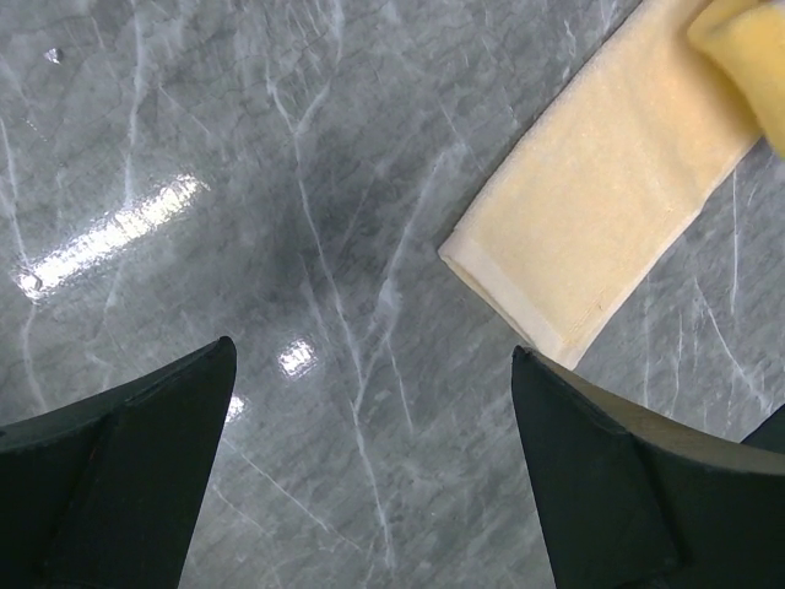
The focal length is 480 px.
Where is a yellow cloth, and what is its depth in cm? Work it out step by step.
Location: (622, 160)
Edges: (499, 311), (704, 59)
Span in pixels = √((704 - 499)² + (311 - 59)²) = 325 px
Real span ≈ 19.8 cm
Depth = focal length · real span / span in pixels = 480 · 19.8 / 325 = 29.2 cm
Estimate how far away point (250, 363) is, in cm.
24.2
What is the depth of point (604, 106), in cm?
27.2
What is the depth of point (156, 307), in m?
0.22
